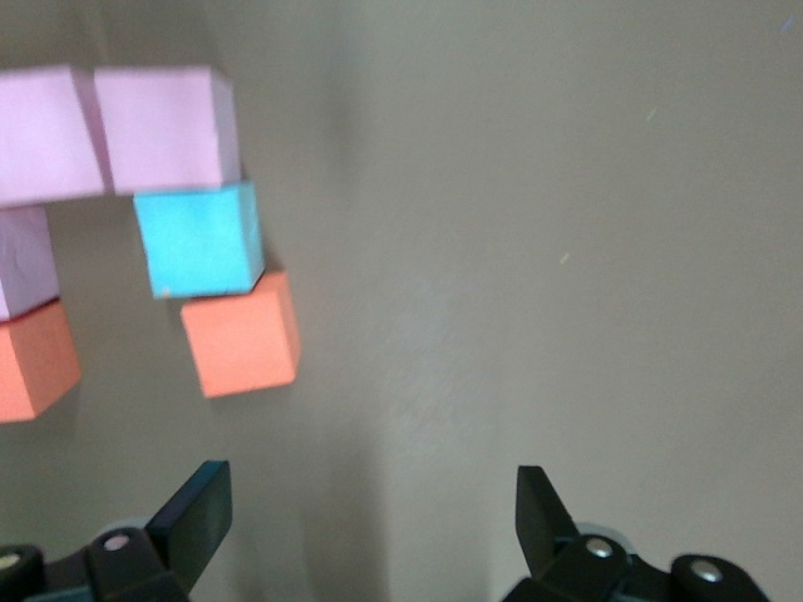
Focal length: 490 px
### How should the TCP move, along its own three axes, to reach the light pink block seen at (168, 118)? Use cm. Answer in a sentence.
The gripper should go 12.0 centimeters left, 15.6 centimeters up and 11.4 centimeters forward.

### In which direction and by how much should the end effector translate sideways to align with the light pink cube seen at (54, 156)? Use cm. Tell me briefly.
18.1 centimeters left, more or less.

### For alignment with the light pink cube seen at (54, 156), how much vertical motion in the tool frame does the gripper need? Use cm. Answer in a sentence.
Nudge it 13.5 centimeters up.

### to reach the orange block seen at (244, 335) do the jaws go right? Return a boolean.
false

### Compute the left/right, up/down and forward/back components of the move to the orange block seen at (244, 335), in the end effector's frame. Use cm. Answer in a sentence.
The fingertips will meet the orange block seen at (244, 335) after a gripper-frame move of 9.3 centimeters left, 3.1 centimeters up and 14.8 centimeters forward.

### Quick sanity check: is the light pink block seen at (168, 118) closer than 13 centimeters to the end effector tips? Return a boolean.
false

